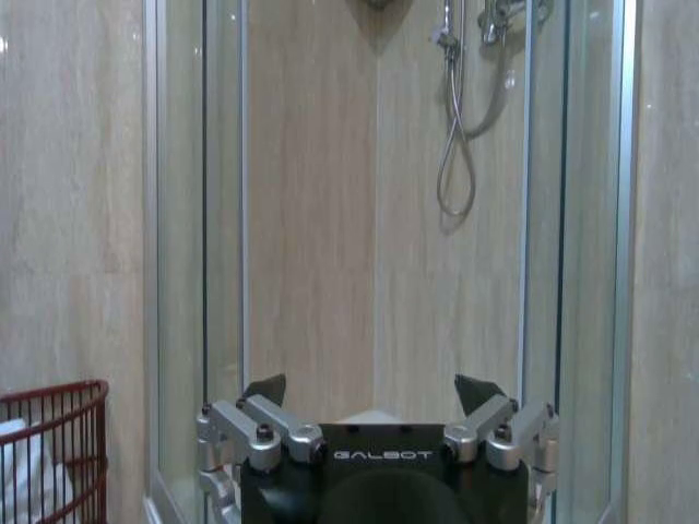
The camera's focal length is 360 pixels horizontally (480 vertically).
Tell me if the spot at (129, 284) is nearer to the camera than 40 centimetres.
=> no
What's the depth of the spot at (125, 152) in this frame, in centimeters? Tell me briefly.
=> Maybe 64.7 centimetres.
Please estimate how far the spot at (122, 227) lies from the spot at (129, 284). Report lengths in centimeters. Tell me briefly.
=> Best guess: 7.9 centimetres.
From this vantage point, how far off is the spot at (122, 227), in centimeters? Tell me briefly.
=> Looks like 64.9 centimetres.
